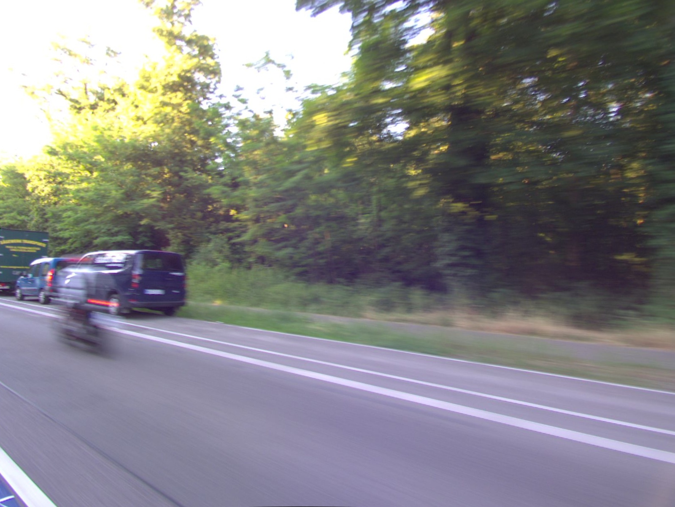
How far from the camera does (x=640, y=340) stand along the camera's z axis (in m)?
9.26

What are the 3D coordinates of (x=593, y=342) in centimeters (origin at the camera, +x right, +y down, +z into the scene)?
(550, 188, 958)

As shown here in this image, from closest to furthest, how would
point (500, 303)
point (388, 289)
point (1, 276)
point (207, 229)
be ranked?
point (500, 303)
point (388, 289)
point (1, 276)
point (207, 229)

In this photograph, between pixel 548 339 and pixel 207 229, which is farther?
pixel 207 229

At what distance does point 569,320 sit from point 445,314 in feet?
9.80

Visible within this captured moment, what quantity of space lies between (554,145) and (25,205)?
4406 cm

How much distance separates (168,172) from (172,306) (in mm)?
23379

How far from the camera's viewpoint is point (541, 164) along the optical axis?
10219 mm

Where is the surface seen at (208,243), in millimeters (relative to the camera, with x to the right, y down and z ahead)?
(-8192, -620, 26030)

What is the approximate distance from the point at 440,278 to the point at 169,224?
1740 cm

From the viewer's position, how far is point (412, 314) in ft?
45.1

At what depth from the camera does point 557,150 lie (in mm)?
11026

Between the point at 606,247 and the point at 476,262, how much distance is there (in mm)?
6373

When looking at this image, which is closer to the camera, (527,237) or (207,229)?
(527,237)

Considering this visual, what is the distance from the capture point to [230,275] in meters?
18.7

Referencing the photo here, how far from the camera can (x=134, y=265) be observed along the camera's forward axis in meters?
11.3

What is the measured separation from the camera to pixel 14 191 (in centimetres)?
3871

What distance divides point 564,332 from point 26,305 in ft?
58.8

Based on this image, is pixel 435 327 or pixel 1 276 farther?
pixel 1 276

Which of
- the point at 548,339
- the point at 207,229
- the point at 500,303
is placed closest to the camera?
the point at 548,339

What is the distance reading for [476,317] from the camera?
40.9 ft

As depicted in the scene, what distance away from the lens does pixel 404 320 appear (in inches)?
480

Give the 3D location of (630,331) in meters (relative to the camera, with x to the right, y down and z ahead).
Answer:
(6.82, 1.78, 10.42)
